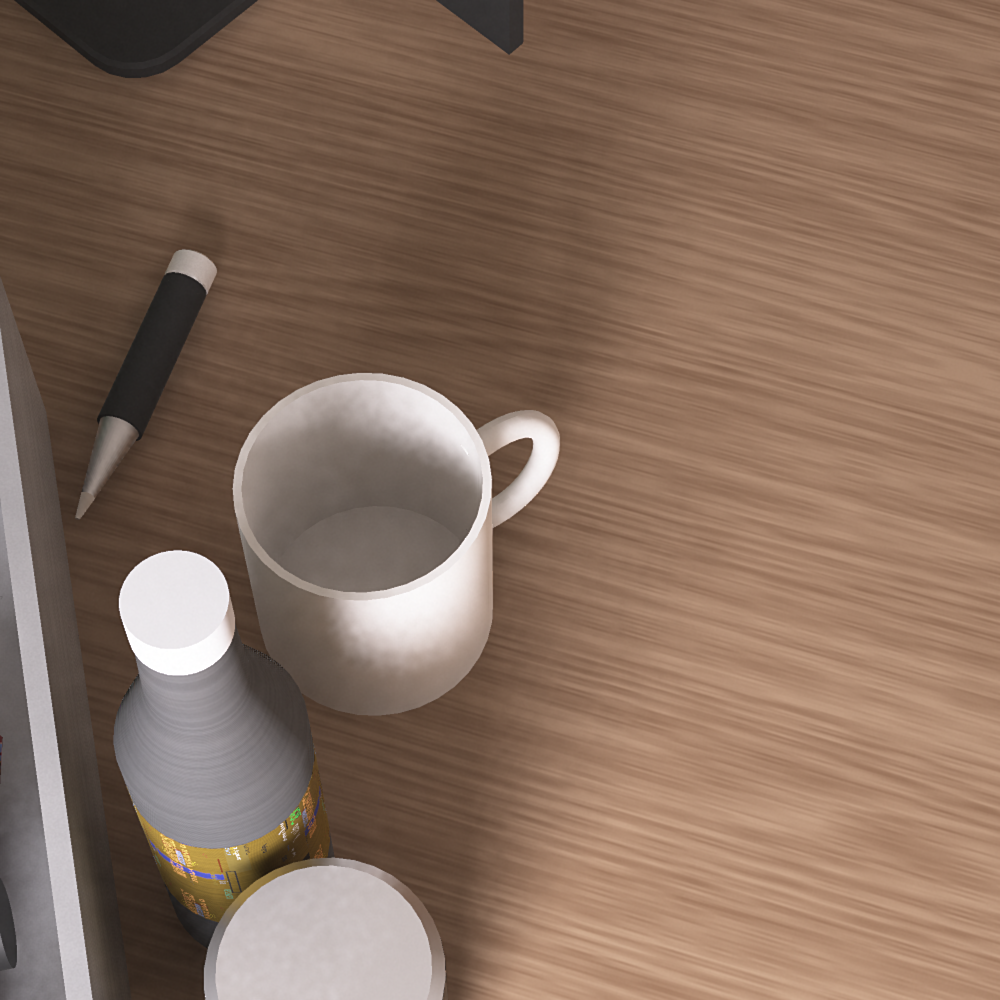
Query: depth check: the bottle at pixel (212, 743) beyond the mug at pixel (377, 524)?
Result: No
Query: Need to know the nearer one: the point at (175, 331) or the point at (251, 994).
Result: The point at (251, 994)
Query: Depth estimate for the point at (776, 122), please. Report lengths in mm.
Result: About 1010 mm
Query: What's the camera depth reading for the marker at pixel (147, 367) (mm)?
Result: About 932 mm
